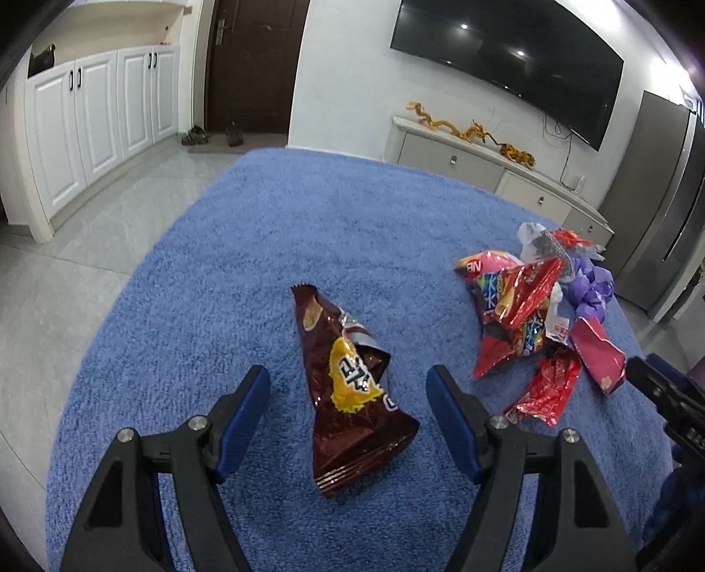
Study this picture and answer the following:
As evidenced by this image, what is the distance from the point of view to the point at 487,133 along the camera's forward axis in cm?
120.5

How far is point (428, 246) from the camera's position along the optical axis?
235 millimetres

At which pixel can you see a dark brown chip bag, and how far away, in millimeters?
(347, 386), 98 millimeters

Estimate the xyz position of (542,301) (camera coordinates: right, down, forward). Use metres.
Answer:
(0.122, 0.003, 0.139)

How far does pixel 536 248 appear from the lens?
0.192m

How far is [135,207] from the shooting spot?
3.301ft

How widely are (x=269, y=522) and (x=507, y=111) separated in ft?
6.184

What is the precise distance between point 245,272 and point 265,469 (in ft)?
0.411

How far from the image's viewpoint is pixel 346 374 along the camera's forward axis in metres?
0.101

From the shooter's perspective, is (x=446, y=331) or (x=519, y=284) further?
(x=446, y=331)

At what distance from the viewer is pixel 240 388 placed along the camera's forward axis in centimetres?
9.5

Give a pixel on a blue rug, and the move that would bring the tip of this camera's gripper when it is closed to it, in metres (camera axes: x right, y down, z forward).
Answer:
[264,246], offset (-0.064, -0.073, 0.066)

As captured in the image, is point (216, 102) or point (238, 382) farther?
point (216, 102)

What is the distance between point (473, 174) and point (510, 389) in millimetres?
1418

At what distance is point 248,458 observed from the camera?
0.099 metres

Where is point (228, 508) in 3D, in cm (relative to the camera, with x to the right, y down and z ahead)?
(-5.1, 9.0, 8.0)

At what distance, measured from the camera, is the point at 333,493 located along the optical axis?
0.082 meters

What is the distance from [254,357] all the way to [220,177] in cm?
24.2

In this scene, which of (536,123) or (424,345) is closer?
(424,345)
